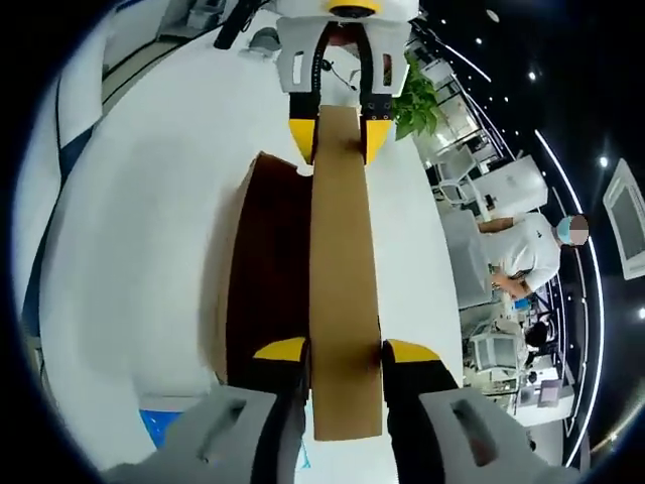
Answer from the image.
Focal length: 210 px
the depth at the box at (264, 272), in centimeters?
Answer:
21.1
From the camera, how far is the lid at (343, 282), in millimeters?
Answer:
120
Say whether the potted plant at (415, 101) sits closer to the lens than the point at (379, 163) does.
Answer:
Yes
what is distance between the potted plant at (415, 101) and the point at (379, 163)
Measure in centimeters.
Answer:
27.2
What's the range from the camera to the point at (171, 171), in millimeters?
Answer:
248
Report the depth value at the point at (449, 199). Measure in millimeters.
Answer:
2376
